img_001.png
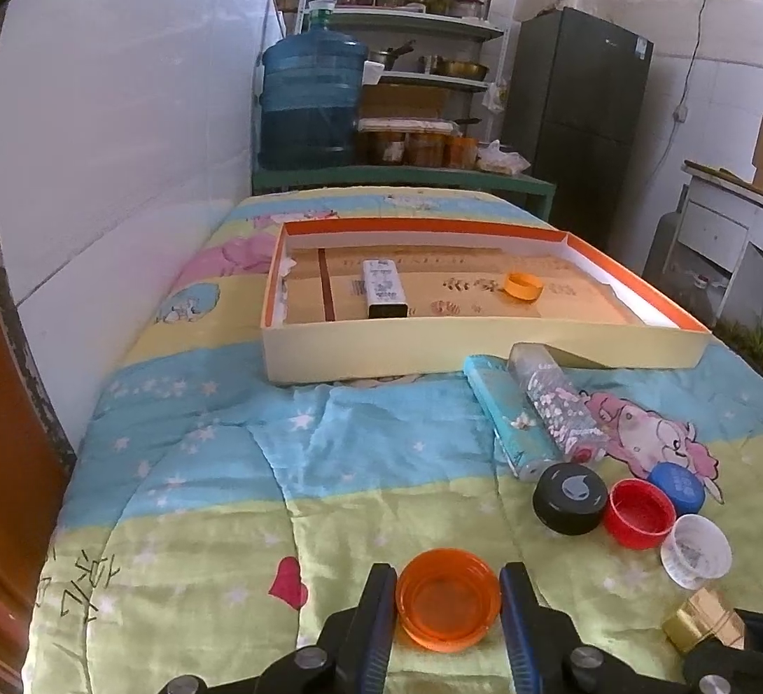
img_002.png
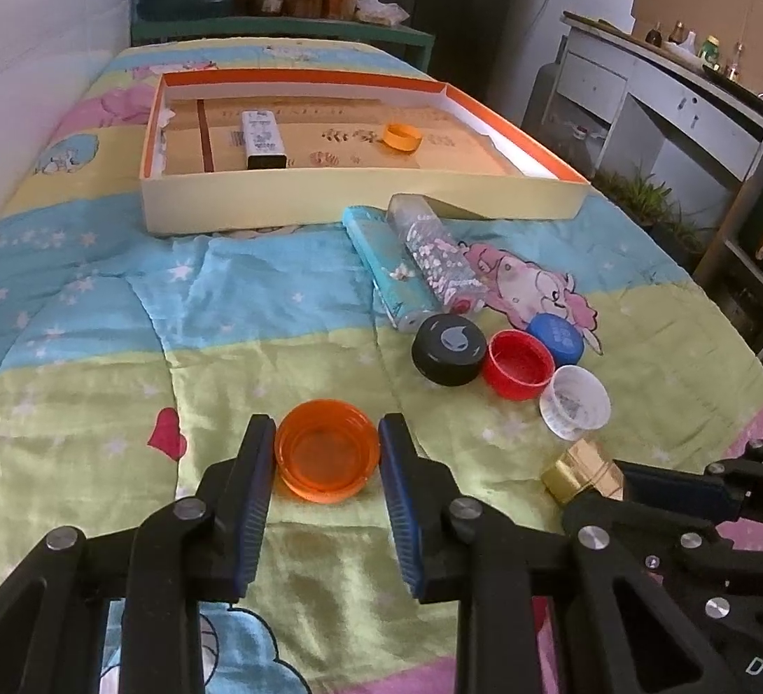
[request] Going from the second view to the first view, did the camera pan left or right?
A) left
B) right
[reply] A
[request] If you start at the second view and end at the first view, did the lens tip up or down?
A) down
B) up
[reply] B
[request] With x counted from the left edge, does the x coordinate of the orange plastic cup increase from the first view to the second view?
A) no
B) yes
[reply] A
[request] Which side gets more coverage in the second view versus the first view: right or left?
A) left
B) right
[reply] B
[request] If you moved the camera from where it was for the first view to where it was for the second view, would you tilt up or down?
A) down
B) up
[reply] A
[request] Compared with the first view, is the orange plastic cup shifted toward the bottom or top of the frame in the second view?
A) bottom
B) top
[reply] B
